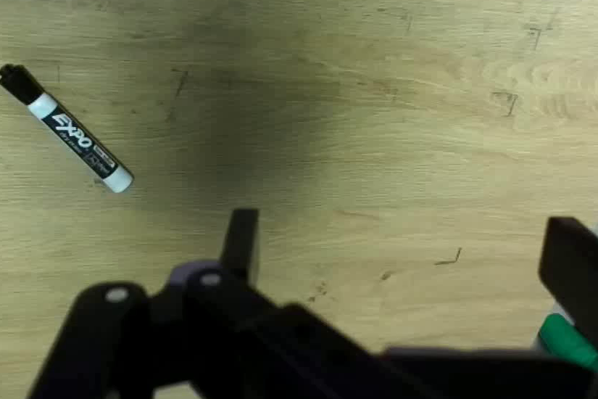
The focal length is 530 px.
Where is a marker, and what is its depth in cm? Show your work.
Pixel: (17, 80)
Opposite edges: (3, 67), (128, 186)
Size in the image = √((128 − 3)² + (186 − 67)²) = 173 px
Actual size ≈ 12.5 cm
Distance from the camera = focal length × actual size / size in the image = 530 × 12.5 / 173 = 38.3 cm
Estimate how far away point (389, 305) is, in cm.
60.0
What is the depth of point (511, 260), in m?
0.608
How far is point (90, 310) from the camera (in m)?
0.103
